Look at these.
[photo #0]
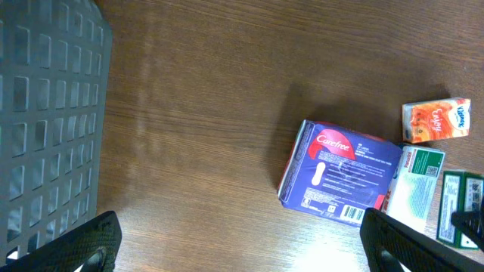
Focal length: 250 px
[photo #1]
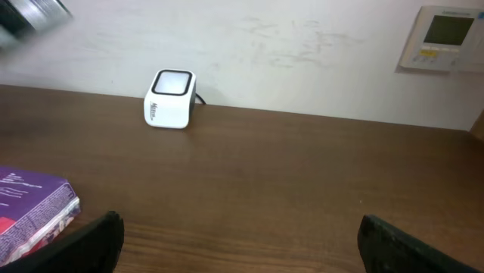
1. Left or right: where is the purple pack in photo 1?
left
